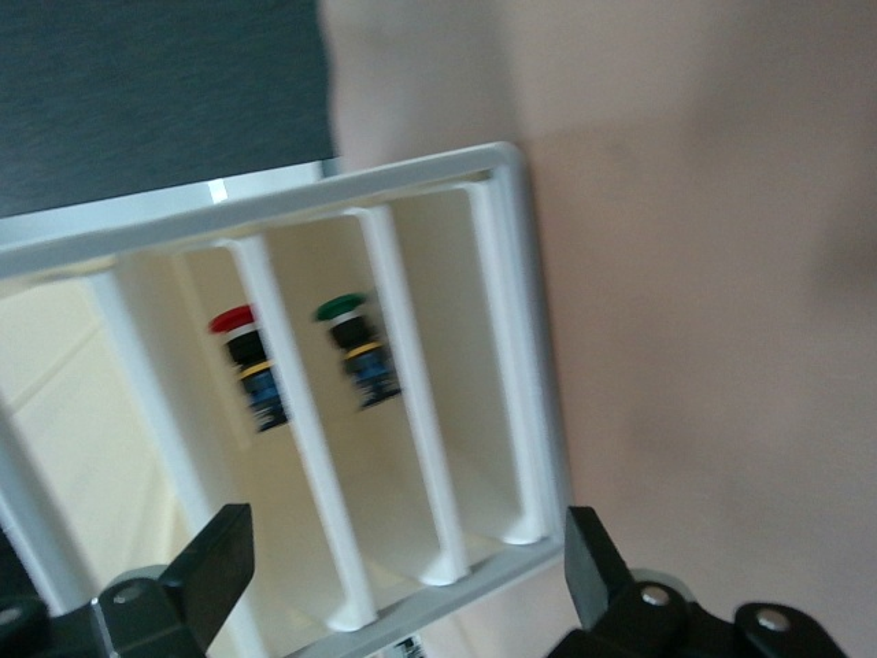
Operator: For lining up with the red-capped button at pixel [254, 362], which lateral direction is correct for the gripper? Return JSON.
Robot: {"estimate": "left"}
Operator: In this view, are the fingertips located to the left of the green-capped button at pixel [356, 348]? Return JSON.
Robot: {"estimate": false}
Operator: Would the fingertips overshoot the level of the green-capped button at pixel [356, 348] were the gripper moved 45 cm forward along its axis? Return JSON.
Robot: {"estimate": true}
